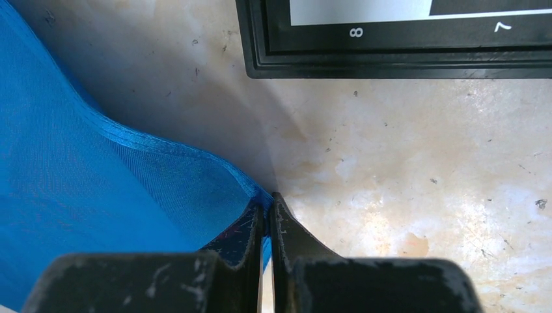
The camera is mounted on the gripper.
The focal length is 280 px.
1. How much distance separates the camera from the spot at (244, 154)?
5.5 inches
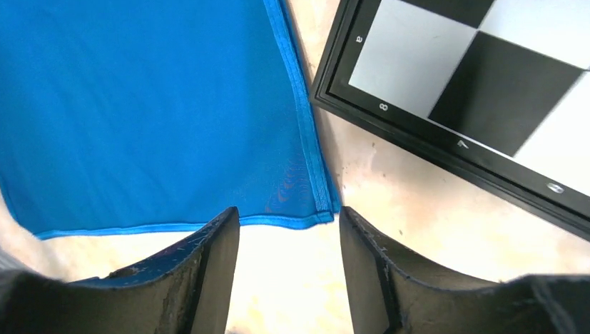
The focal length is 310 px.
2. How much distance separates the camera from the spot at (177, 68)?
8.0 inches
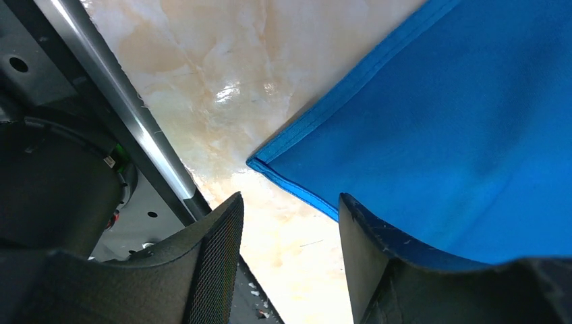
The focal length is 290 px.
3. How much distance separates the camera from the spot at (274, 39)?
4.5 inches
